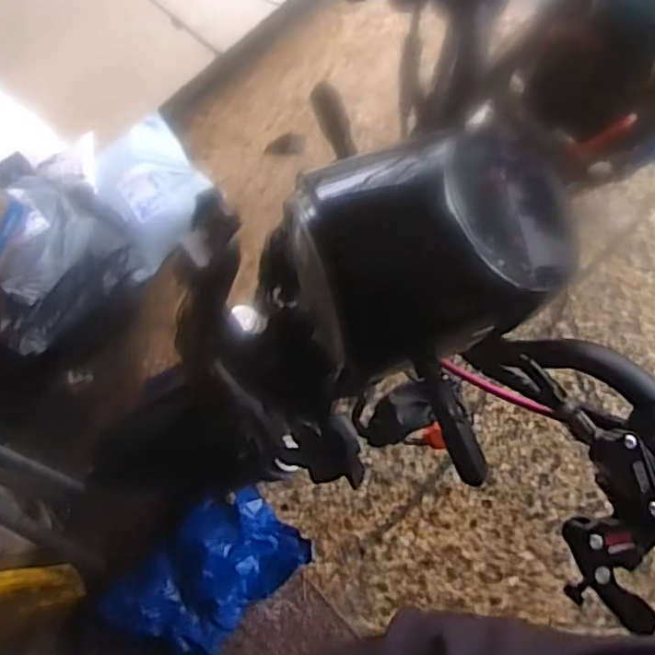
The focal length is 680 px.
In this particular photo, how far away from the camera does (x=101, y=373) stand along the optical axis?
5.187 ft

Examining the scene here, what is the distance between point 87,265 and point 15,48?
73.9 cm

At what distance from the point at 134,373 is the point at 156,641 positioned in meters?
0.567

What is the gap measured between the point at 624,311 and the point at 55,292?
3.901ft

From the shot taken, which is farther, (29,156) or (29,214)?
(29,156)

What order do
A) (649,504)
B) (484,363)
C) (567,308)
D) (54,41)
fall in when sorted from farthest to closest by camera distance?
(54,41) → (567,308) → (484,363) → (649,504)

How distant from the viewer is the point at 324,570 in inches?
54.37

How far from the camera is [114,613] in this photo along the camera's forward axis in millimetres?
1385

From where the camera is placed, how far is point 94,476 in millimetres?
1416

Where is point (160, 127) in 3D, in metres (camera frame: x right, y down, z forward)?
(-0.406, -0.493, 1.665)

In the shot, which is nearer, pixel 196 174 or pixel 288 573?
pixel 288 573

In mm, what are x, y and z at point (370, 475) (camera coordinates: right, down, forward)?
(92, 303, 1423)

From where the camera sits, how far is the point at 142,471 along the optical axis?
1.407 m

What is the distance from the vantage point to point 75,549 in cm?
143.4

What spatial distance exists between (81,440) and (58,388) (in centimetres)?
14.6

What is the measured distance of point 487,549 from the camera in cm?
136.6

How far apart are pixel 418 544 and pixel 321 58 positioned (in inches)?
47.38

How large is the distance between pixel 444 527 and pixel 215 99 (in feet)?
3.795

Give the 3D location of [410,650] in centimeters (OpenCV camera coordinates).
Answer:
(4.1, 15.5, 33.6)

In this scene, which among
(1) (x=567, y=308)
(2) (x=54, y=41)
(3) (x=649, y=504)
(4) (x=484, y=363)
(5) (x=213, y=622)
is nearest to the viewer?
(3) (x=649, y=504)

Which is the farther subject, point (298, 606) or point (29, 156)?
point (29, 156)

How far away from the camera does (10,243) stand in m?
1.331

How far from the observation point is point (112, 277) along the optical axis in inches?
56.37
